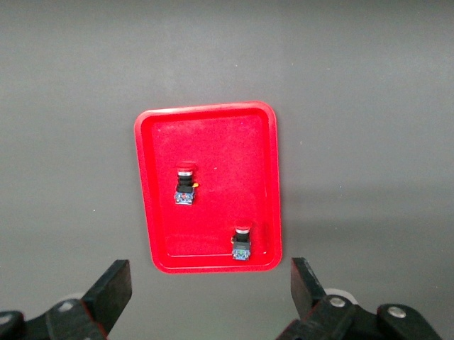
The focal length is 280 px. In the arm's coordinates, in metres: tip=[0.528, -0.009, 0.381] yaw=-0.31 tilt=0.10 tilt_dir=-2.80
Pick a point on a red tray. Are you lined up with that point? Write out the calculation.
Red tray: pixel (228, 141)
Where the gripper would land: (240, 174)
Offset right in the picture ~ -0.022 m
Offset up in the picture ~ 0.066 m
Picture right, in the arm's axes = (cos(yaw), sin(yaw)) = (cos(-0.31), sin(-0.31)) = (0.952, -0.305)
Picture up, in the arm's axes = (-sin(yaw), cos(yaw)) = (0.305, 0.952)
Move = offset right * picture right + offset up * picture up = -0.022 * (0.952, -0.305) + 0.066 * (0.305, 0.952) = (-0.001, 0.070) m
Target = tip + move = (0.528, -0.009) + (-0.001, 0.070) = (0.527, 0.061) m
Length of the move = sqrt((-0.001)**2 + 0.070**2) = 0.070 m
Lined up (within 0.02 m)? 0.070 >= 0.02, so no
